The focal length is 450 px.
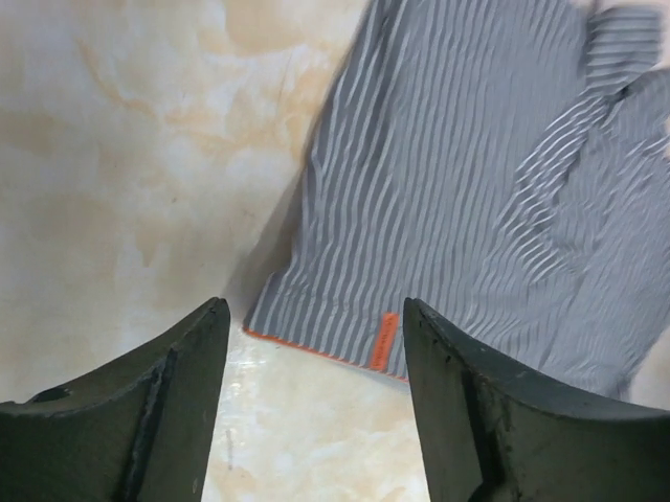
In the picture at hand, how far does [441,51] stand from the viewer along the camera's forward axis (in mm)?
235

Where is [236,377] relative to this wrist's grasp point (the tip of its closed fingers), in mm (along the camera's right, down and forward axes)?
(-38, 37, 50)

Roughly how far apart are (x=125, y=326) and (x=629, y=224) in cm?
34.7

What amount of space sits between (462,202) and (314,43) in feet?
0.383

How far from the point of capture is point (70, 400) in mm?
65

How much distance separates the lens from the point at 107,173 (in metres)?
0.164

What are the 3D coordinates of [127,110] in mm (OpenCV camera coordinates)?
(-78, -53, 165)

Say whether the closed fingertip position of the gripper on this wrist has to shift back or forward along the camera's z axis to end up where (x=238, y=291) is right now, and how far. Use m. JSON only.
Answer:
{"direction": "forward", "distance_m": 0.046}

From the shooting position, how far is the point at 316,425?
0.734 feet

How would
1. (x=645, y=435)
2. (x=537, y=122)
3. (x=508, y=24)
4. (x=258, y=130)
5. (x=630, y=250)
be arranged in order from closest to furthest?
(x=645, y=435) < (x=258, y=130) < (x=508, y=24) < (x=537, y=122) < (x=630, y=250)

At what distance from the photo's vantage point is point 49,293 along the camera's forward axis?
159mm

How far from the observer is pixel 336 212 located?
0.707 ft

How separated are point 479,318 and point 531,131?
0.383 feet

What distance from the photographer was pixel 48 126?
0.153m

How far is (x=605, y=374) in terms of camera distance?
1.145 ft

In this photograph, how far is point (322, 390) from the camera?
0.732 ft

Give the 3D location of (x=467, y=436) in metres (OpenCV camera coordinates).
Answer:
(0.025, 0.035, 0.087)

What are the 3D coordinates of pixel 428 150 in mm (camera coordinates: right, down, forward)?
(49, -53, 239)

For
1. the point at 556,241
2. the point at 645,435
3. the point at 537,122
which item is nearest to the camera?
the point at 645,435

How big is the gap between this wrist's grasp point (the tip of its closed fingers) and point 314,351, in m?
0.075

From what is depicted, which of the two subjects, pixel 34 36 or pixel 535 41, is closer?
pixel 34 36

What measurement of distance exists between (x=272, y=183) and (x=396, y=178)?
2.65 inches

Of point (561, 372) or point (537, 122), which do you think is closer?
point (537, 122)

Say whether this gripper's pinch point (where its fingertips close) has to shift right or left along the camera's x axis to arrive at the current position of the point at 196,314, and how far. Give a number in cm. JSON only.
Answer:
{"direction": "left", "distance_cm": 3.2}

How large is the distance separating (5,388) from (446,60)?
245 millimetres

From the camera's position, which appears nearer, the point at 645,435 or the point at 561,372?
the point at 645,435

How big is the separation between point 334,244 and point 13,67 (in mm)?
142
